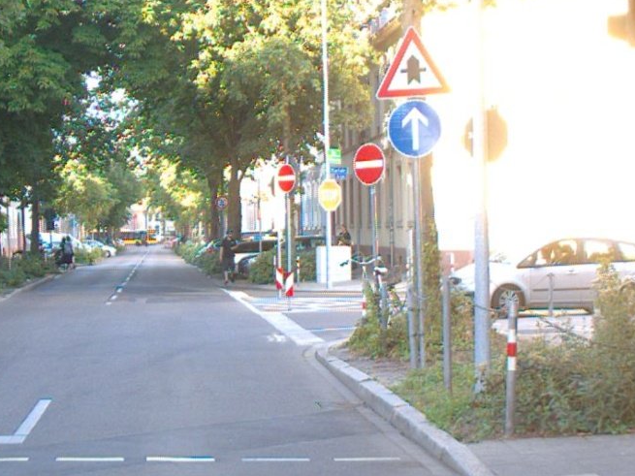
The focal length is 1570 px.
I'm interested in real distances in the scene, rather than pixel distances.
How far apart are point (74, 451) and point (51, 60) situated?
39159 mm

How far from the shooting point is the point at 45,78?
4860 cm

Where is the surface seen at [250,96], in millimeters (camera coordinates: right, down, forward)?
(-2400, -4831, 55979)

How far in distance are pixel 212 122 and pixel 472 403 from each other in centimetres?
5343

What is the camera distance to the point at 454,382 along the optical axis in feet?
47.5

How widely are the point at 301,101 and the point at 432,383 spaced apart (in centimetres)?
3724

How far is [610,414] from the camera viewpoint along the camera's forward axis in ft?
40.5

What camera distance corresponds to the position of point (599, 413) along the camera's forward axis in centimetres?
1219

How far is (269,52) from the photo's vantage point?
47318 mm

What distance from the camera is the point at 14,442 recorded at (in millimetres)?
12314

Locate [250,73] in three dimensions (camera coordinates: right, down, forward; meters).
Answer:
(-2.09, -4.85, 48.37)

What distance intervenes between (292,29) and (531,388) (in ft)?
136

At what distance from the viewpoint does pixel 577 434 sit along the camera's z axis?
11788mm

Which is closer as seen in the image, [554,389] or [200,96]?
[554,389]

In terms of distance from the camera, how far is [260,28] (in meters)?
51.9

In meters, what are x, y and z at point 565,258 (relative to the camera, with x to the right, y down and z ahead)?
(4.90, 0.39, 31.64)

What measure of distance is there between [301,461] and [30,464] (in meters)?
1.94

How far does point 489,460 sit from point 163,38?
137 feet

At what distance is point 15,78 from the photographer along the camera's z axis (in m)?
48.7
